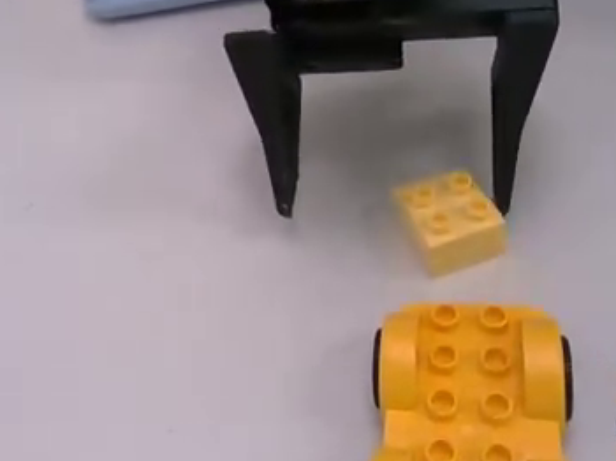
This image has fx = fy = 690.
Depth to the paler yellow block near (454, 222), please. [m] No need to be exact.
approx. 0.27m
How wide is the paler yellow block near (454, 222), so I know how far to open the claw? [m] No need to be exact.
approx. 0.03m
